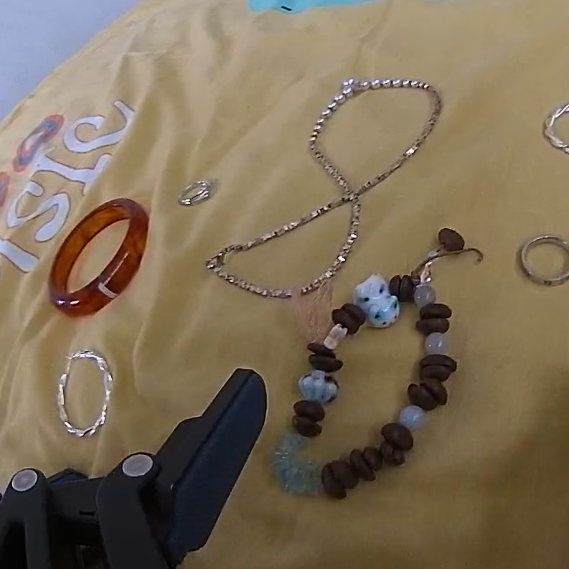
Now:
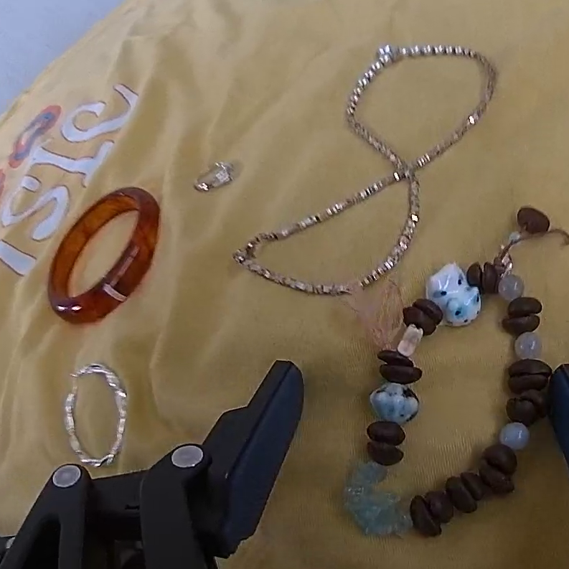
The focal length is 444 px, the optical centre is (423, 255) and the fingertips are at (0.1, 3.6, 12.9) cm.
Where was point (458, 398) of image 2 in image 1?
[374, 386]
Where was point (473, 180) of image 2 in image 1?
[407, 203]
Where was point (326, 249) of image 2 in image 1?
[280, 259]
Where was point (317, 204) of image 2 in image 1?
[277, 221]
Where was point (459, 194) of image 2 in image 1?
[394, 215]
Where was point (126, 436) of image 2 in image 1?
[109, 412]
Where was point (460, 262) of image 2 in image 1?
[384, 274]
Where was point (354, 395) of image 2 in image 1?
[288, 379]
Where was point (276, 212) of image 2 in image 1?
[244, 226]
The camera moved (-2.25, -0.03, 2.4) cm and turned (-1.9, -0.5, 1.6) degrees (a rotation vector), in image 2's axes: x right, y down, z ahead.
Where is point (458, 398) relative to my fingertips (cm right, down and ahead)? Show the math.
In image 1: (374, 386)
Lens distortion: small
With the camera's turn undone = (374, 386) rotated by (1.9, 0.5, -1.6) degrees = (382, 371)
Shift in x = 382 - 458 = -76 px
Pixels from centre = 382 - 423 = -41 px
Depth = (focal length × move right - pixels from centre × move ahead) / shift = (444 × (-2.25) - (-41) × 2.4) / (-76) = (-999 - (-98.4)) / (-76) = -900.6 / (-76) = 11.8 cm
Right of the camera ≈ 1.0 cm
Down from the camera ≈ 4.0 cm
Offset = (right, down, depth) - fingertips = (1.0, 4.0, 11.8) - (0.1, 3.6, 12.9) = (0.9, 0.4, -1.1) cm
Would the fingertips close on that exact spot? yes
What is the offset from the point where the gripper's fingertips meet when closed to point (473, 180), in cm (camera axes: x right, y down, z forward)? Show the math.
In image 1: (407, 203)
Lens distortion: small
With the camera's turn undone = (407, 203) rotated by (1.9, 0.5, -1.6) degrees = (409, 188)
Shift in x = 409 - 473 = -64 px
Pixels from centre = 409 - 423 = -14 px
Depth = (focal length × move right - pixels from centre × move ahead) / shift = (444 × (-2.25) - (-14) × 2.4) / (-64) = (-999 - (-33.6)) / (-64) = -965.4 / (-64) = 15.1 cm
Right of the camera = (x - centre x) × depth / focal length = (473 - 423) × 15.1 / 444 = 1.7 cm
Down from the camera = (y - centre y) × depth / focal length = (180 - 255) × 15.1 / 444 = -2.6 cm
Offset = (right, down, depth) - fingertips = (1.7, -2.6, 15.1) - (0.1, 3.6, 12.9) = (1.6, -6.2, 2.2) cm
Would the fingertips close on that exact spot? no
